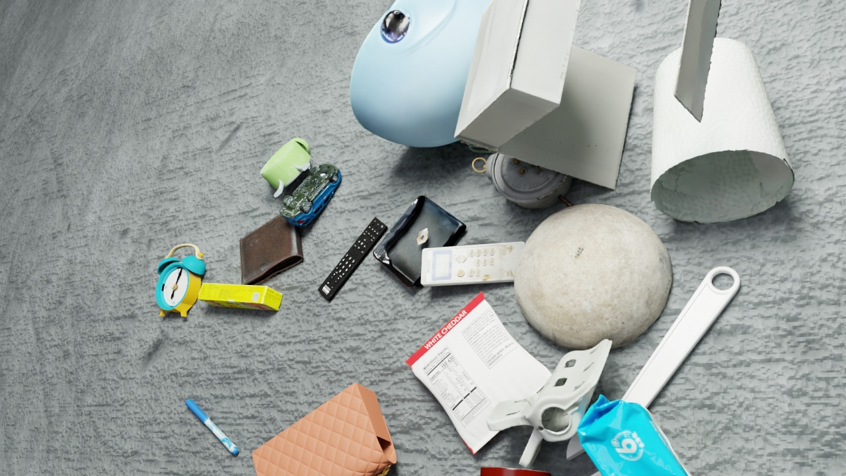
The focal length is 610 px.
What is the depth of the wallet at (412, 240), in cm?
84.2
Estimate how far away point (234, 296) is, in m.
0.953
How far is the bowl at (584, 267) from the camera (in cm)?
67.9
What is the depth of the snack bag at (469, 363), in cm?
72.0
